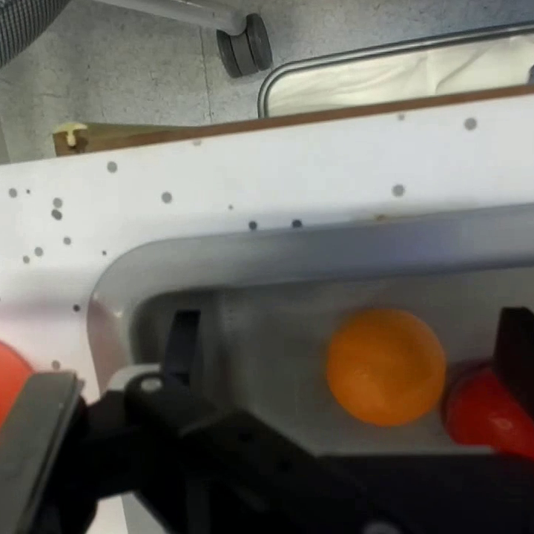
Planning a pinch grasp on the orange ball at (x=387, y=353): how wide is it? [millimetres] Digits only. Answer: 36
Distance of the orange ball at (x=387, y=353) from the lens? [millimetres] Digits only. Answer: 161
